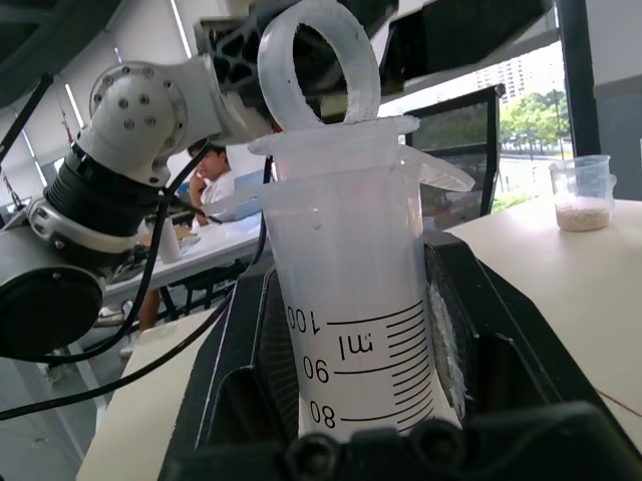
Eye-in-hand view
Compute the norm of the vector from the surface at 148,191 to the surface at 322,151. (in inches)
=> approx. 8.2 in
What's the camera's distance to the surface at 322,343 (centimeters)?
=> approx. 8.0 cm
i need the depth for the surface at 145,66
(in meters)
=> approx. 0.222 m
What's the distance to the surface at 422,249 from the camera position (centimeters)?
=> approx. 8.4 cm
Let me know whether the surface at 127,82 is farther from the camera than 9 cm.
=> yes
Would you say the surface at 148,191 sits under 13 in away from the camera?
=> yes
